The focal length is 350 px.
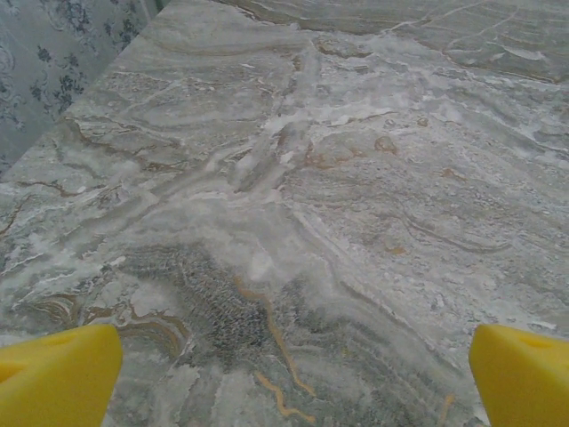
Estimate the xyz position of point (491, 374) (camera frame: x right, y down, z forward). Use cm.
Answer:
(4.9, 3.9, 8.4)

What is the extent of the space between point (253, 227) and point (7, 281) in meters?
0.127

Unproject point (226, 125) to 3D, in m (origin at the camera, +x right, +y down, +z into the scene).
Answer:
(-0.043, -0.060, 0.237)

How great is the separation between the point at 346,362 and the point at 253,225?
0.267 feet

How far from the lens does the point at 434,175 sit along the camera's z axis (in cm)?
19.8

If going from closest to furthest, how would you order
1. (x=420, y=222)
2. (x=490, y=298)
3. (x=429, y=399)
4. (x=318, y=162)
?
(x=429, y=399) → (x=490, y=298) → (x=420, y=222) → (x=318, y=162)

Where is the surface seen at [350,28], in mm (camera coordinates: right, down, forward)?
(55, -167, 311)

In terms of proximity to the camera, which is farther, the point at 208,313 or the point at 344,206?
the point at 344,206

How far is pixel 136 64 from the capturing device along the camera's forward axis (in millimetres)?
297

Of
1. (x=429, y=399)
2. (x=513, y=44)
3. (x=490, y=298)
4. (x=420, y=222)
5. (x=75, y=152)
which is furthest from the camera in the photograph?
(x=513, y=44)

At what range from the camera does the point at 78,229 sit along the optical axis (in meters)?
0.191

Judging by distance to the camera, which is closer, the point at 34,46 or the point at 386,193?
the point at 386,193

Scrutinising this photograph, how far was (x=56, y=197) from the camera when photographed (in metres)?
0.208

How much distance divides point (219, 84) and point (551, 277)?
24.3 cm

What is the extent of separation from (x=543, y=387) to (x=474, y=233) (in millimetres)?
117

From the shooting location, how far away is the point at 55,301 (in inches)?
6.52

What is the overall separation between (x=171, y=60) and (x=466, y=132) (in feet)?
0.790

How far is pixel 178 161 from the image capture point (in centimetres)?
21.9

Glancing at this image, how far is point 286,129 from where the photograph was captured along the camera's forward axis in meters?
0.230

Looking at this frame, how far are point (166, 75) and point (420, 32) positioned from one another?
0.218 meters

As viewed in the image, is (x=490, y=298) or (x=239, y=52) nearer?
(x=490, y=298)

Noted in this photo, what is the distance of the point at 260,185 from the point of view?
20.2 cm

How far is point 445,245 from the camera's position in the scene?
17.0 cm
